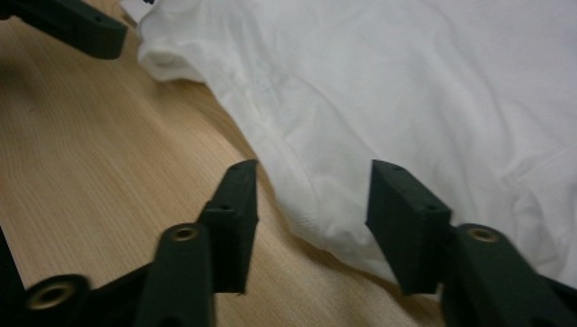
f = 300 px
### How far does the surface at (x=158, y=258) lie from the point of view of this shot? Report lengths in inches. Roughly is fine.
2 inches

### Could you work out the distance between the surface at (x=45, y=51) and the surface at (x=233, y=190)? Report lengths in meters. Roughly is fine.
0.23 meters

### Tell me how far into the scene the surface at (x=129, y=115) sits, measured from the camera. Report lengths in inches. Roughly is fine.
7 inches

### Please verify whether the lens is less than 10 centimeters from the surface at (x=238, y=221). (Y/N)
Y

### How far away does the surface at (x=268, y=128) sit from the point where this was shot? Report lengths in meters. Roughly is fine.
0.16 meters

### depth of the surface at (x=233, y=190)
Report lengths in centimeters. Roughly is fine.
8 centimeters

